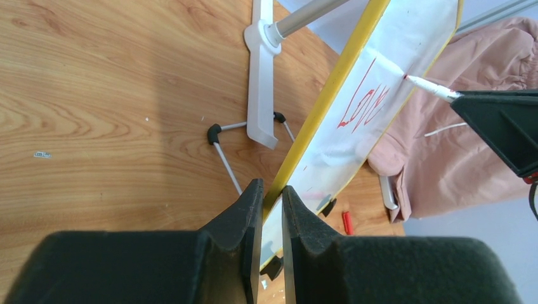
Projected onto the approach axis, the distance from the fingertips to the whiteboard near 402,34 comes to 0.055 metres.
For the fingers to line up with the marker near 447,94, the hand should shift 0.152 metres right.
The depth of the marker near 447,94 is 0.239 metres.
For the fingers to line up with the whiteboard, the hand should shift 0.065 metres right.
